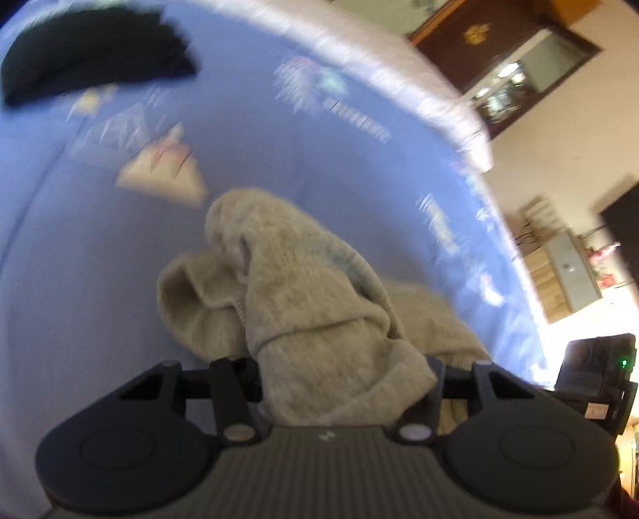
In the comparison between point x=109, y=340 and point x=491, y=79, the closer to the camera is point x=109, y=340.
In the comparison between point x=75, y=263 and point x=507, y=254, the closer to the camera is point x=75, y=263.
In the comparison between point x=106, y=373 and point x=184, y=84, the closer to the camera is point x=106, y=373.
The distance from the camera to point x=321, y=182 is 13.5 in.
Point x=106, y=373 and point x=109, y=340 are 0.8 in apart.
